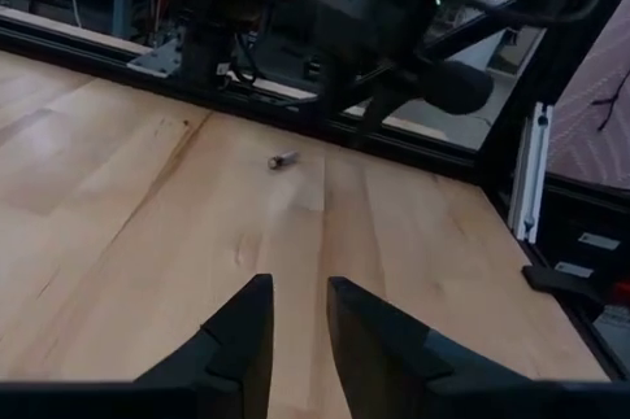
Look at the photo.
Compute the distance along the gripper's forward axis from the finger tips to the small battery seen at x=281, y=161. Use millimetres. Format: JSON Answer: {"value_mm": 310}
